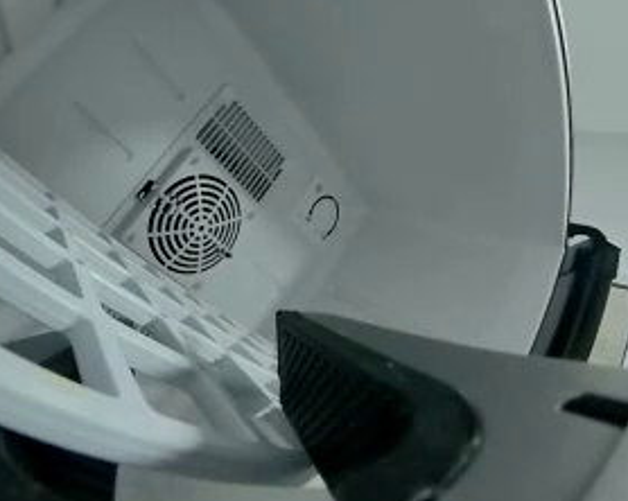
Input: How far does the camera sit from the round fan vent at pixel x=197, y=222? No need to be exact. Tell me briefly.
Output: The round fan vent at pixel x=197, y=222 has a depth from the camera of 24 centimetres.
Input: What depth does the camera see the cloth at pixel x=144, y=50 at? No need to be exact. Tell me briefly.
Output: The camera can't see the cloth from here.
